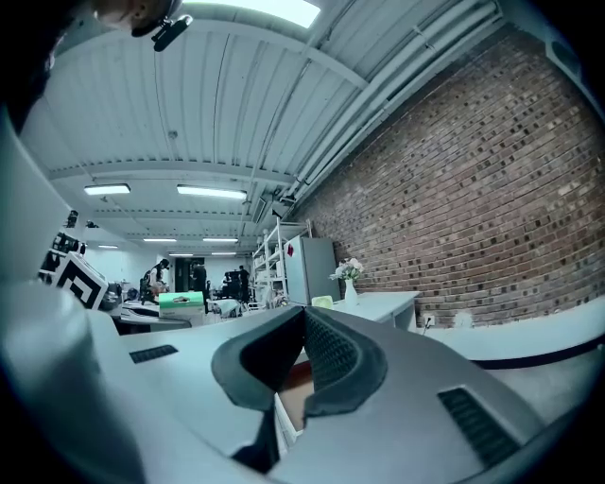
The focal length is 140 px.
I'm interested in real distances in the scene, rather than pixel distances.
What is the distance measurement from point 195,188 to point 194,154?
21.51 inches

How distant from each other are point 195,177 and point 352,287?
303.6 centimetres

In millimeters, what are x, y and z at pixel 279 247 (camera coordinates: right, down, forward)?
(-370, 151, 2190)

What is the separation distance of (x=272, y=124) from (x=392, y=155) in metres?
1.517

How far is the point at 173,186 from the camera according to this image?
2206 millimetres

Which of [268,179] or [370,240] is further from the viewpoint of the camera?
[268,179]

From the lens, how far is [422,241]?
1.025 metres

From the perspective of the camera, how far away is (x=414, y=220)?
1086 millimetres

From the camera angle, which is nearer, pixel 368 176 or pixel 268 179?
pixel 368 176

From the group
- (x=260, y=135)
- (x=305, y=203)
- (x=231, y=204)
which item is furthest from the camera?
(x=231, y=204)

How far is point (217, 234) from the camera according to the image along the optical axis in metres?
4.118

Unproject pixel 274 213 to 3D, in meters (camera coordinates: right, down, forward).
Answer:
(-0.595, -0.507, 2.914)

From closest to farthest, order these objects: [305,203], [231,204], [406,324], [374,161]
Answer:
[406,324] < [374,161] < [305,203] < [231,204]

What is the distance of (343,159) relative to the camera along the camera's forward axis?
186.1 centimetres

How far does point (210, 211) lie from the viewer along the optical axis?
3.407 metres

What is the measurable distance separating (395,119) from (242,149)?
206.4 centimetres

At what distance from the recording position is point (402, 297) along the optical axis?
922 millimetres

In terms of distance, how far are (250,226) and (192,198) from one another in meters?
1.787

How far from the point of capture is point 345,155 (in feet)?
5.915

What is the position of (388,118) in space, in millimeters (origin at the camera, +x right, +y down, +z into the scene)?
(956, -1341, 1188)

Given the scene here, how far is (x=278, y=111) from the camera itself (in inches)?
54.73

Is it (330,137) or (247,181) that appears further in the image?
(247,181)

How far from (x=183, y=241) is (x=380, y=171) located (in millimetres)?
5026
